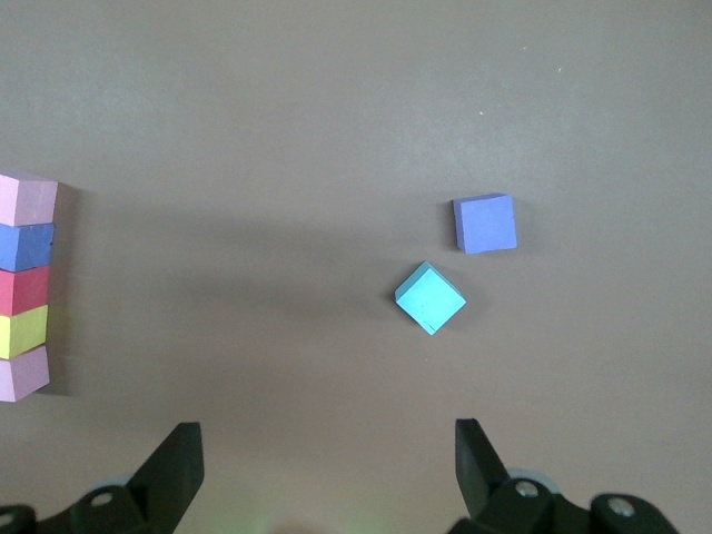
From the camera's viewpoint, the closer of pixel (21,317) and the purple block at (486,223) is the purple block at (486,223).
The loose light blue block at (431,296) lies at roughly 0.515 meters from the camera.
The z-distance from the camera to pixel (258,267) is 0.581 meters.
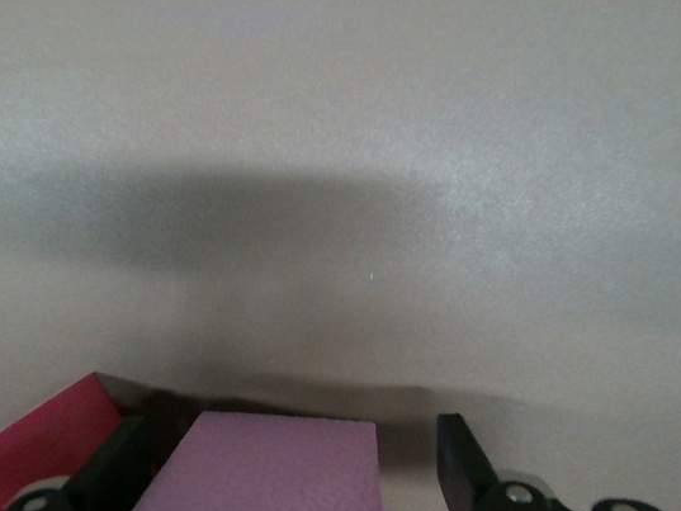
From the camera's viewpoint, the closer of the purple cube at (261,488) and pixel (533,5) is the purple cube at (261,488).
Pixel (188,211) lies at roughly 0.163 meters from the camera.
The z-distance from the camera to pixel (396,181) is 0.160 meters.
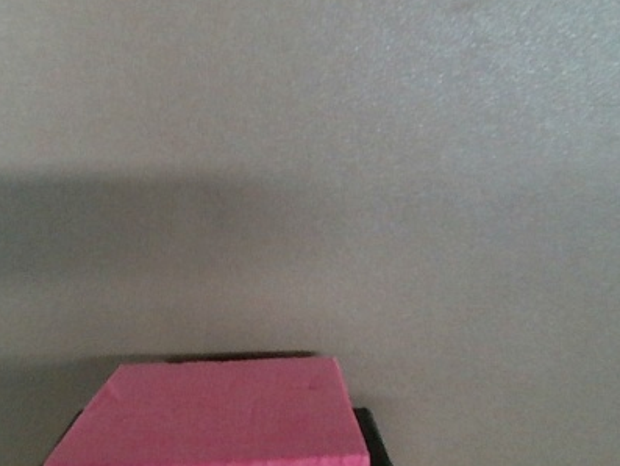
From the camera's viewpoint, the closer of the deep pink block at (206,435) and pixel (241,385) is the deep pink block at (206,435).
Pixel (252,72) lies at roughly 0.164 meters from the camera.
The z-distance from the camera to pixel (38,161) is 0.167 meters.
